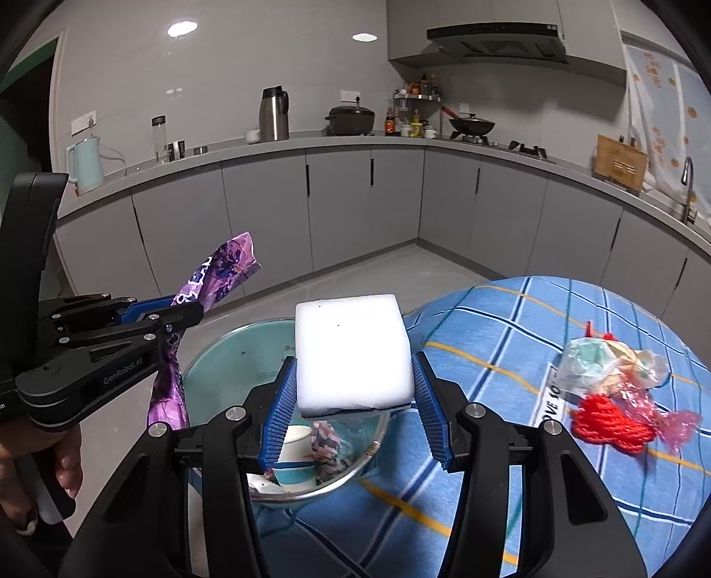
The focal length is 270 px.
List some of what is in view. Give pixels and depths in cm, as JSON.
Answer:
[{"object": "table", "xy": [511, 356], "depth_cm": 24.4}, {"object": "bin", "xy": [209, 365], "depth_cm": 28.5}, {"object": "white sponge", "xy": [353, 351], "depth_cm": 12.0}]

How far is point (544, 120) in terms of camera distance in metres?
1.216

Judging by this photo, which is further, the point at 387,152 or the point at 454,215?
the point at 454,215

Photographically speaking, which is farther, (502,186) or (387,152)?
(387,152)

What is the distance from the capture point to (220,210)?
1011mm

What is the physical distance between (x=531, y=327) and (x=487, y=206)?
131.2 centimetres

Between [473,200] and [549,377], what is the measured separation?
4.708ft

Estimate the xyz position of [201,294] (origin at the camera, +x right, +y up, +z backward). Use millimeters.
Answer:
(-113, -3, -186)

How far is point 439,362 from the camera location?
247 millimetres

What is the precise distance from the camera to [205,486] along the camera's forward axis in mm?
45

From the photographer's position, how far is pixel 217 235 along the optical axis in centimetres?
105.1

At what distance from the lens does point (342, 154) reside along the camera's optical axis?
123.8 centimetres

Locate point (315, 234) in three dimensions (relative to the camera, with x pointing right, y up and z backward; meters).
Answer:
(-0.182, 0.285, -1.371)

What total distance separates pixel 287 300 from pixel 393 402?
132.7cm

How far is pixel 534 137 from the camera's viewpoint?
4.366ft

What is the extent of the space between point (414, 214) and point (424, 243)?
0.743 feet

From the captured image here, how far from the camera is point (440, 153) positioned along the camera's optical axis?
1468 mm

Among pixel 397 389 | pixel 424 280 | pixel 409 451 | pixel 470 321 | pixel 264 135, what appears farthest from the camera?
pixel 424 280
